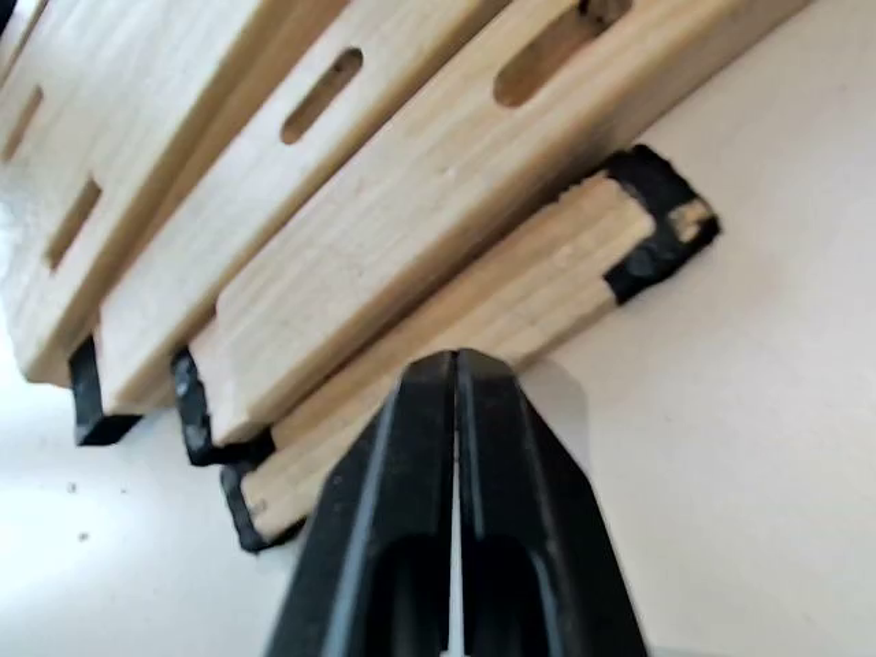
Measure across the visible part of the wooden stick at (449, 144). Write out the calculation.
True size ≈ 3.4 cm
Opposite edges: (413, 99), (511, 222)
Size in pixels = sqrt((511 - 413)^2 + (222 - 99)^2) = 157 px
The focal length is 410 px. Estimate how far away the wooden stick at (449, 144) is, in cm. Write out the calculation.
Depth = focal length * true size / size in pixels = 410 * 3.4 / 157 = 8.9 cm
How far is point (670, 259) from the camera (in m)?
0.08
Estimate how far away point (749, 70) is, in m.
0.09
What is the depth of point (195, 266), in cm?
11.9
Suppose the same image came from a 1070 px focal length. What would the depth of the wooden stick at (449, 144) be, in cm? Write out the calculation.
Depth = focal length * true size / size in pixels = 1070 * 3.4 / 157 = 23.2 cm
